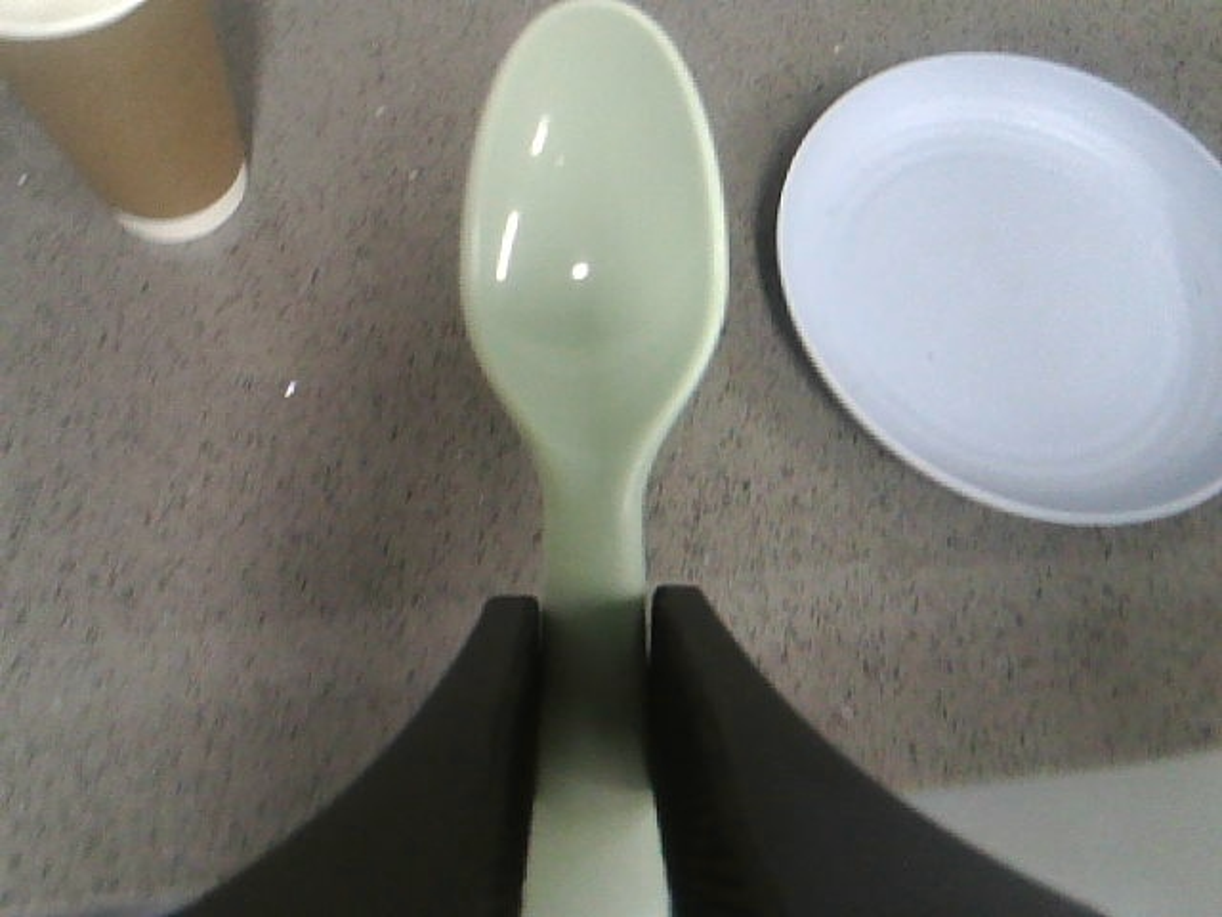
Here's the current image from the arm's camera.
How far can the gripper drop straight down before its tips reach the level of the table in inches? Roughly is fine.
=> 9 in
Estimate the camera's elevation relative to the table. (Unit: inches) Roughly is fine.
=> 14 in
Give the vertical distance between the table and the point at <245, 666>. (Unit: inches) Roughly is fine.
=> 0 in
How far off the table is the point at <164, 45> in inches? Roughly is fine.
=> 4 in
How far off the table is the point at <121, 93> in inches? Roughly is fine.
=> 4 in
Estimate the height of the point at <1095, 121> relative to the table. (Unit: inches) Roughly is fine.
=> 1 in
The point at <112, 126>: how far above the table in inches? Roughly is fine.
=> 3 in
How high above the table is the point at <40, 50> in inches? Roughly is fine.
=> 5 in
